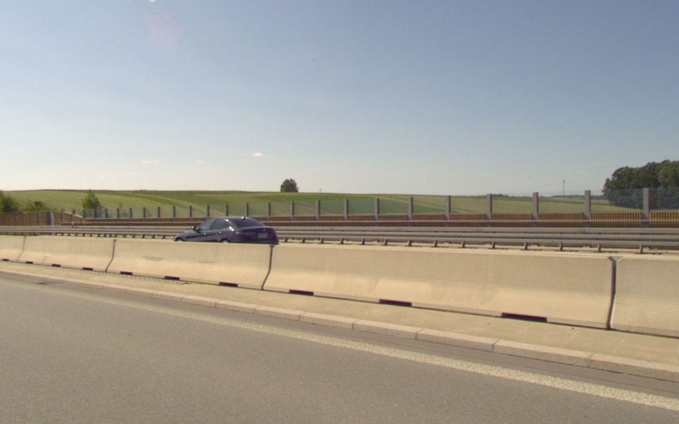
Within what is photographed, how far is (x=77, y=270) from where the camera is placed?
51.4ft

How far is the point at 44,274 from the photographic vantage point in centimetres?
1664

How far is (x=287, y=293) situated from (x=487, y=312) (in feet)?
12.4

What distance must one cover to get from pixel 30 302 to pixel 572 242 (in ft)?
58.2

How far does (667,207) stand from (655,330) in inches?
597

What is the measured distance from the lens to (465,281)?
25.8ft

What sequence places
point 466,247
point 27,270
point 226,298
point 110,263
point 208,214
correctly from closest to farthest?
point 226,298 → point 110,263 → point 27,270 → point 466,247 → point 208,214

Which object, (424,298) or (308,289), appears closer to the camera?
(424,298)

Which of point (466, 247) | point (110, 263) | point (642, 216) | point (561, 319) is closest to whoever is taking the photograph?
point (561, 319)

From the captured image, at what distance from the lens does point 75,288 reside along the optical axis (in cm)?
1340

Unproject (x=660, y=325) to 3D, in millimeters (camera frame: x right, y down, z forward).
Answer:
(3448, 1182, 6122)

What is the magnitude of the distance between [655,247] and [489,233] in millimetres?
6754

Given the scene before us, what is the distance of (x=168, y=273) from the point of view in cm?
1280

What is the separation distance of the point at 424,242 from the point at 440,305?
1627cm

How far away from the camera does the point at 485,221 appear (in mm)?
23811

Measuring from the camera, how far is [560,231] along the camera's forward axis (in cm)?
2164

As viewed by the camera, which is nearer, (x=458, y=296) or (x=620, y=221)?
(x=458, y=296)

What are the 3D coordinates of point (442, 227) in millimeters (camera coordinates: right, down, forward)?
(4513, 644, 25154)

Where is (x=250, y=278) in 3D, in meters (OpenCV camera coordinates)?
(-1.66, 1.22, 10.89)

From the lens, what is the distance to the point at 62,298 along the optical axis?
1233 centimetres

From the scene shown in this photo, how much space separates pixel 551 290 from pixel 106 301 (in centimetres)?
871

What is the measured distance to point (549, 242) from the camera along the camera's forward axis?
21.9 meters

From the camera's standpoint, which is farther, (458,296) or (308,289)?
(308,289)
